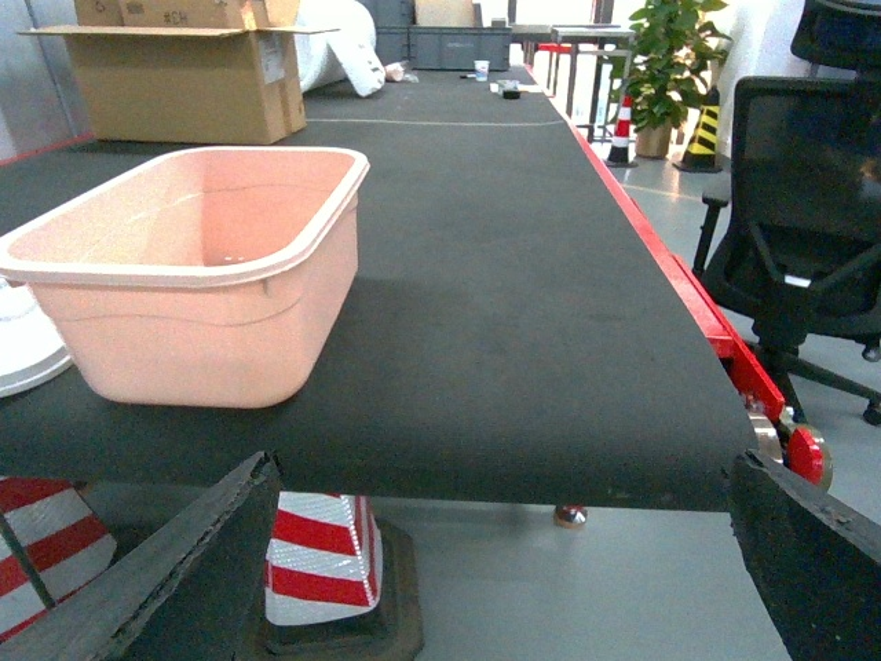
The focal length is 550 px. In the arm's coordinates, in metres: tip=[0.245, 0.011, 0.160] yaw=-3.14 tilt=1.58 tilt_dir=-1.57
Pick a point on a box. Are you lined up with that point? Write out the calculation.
Box: pixel (190, 281)
Going straight down, the gripper lands: below the picture
Error right in the picture: about -0.190 m
Error up in the picture: about 0.263 m
Picture right, in the arm's axes = (cos(yaw), sin(yaw)) = (cos(-3.14), sin(-3.14)) = (-1.000, -0.002)
Picture up, in the arm's axes = (-sin(yaw), cos(yaw)) = (0.002, -1.000)
Move = error right * picture right + error up * picture up = -0.190 * (-1.000, -0.002) + 0.263 * (0.002, -1.000) = (0.191, -0.263) m
Goal = tip + move = (0.245, 0.011) + (0.191, -0.263) = (0.436, -0.252) m
Distance to move = sqrt(0.191^2 + (-0.263)^2) = 0.325 m
Lined up (within 0.02 m)? 0.325 >= 0.02, so no
